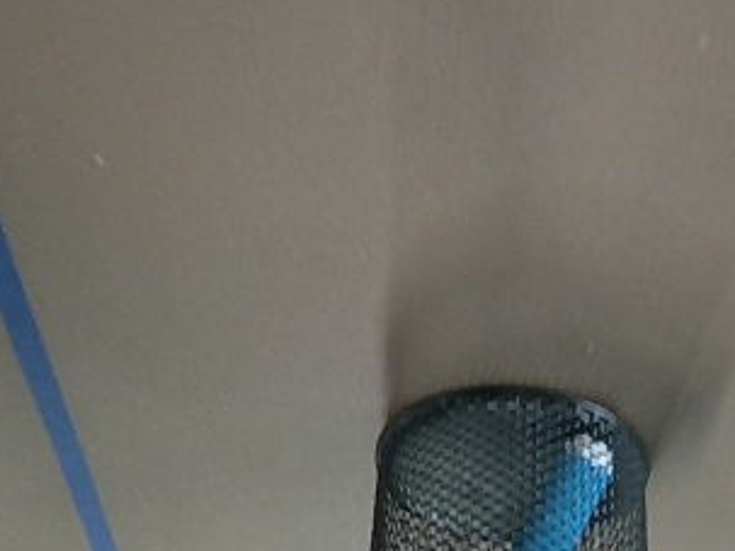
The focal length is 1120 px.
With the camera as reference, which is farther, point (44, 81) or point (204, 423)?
point (204, 423)

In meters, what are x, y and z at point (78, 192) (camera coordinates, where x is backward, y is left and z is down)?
(-0.276, 0.071, -0.020)

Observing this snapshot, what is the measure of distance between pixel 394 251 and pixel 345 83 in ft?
0.169

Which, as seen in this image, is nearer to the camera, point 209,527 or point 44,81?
point 44,81

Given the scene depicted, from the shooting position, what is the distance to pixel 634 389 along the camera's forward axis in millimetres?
311

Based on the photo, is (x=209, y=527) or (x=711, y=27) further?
(x=209, y=527)

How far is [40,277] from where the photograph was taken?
301 millimetres

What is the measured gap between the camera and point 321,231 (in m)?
0.278

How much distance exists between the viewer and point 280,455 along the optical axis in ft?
1.161

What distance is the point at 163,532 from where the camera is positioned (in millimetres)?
401

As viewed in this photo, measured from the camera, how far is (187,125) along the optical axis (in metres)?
0.257

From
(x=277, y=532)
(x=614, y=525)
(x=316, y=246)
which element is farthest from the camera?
(x=277, y=532)

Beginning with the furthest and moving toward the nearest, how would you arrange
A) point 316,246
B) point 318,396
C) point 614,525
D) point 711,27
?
point 318,396
point 614,525
point 316,246
point 711,27

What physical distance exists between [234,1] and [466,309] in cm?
10.4

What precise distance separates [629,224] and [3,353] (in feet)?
0.600

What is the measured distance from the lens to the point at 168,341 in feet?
1.037

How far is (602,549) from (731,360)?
6.0 cm

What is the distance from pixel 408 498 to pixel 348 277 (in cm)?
6.8

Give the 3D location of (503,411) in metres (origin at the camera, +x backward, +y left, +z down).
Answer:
(-0.314, -0.038, 0.038)

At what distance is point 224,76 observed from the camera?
0.806 ft

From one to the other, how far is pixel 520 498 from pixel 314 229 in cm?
9.1

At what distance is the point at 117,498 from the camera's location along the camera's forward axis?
1.262 ft

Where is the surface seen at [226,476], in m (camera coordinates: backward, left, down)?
(-0.367, 0.047, 0.067)
